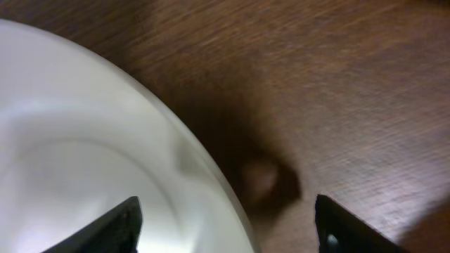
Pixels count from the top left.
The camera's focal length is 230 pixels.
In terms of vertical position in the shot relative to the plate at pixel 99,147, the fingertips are further down.
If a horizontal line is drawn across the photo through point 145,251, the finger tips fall above it.
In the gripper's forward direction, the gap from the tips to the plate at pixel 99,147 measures 2.7 cm.
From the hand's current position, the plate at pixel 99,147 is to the left.
